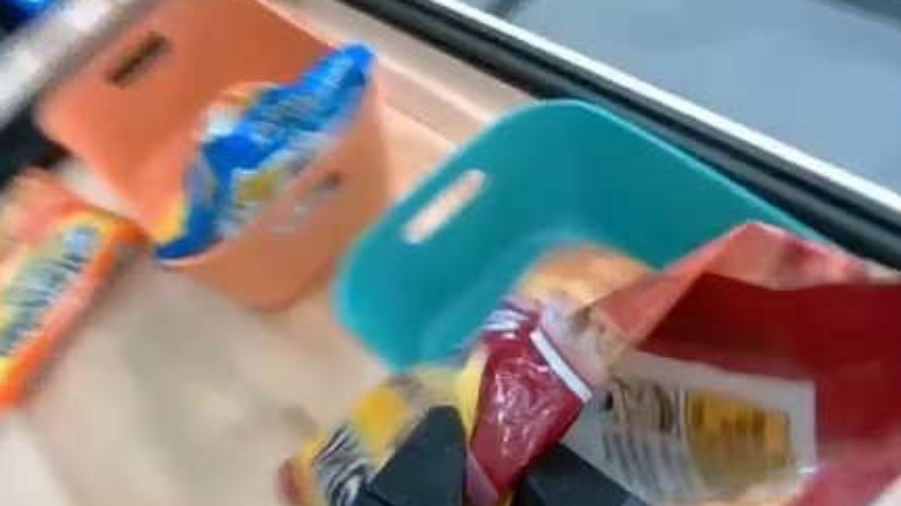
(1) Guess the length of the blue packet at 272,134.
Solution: That's around 5.0 in.
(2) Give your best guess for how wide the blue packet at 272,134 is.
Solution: Just about 1.5 in.
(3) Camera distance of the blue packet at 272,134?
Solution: Its depth is about 12.3 in.
